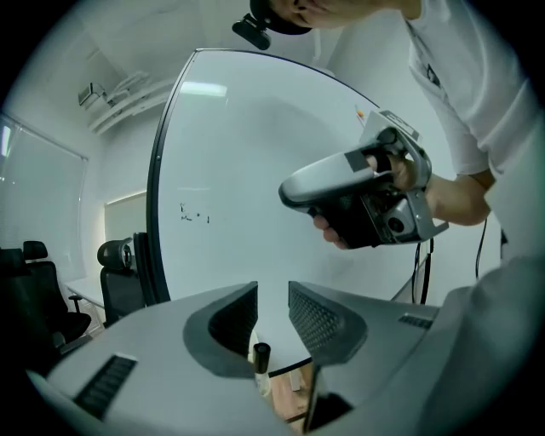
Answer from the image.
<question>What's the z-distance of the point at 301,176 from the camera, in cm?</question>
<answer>9.7 cm.</answer>
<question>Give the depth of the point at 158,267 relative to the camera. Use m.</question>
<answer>0.139 m.</answer>
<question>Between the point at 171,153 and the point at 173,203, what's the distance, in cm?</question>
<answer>8.2 cm.</answer>
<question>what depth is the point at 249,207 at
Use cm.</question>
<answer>19.1 cm.</answer>
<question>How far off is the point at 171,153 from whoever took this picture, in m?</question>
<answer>0.158 m.</answer>
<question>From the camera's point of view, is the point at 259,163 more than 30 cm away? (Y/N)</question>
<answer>N.</answer>
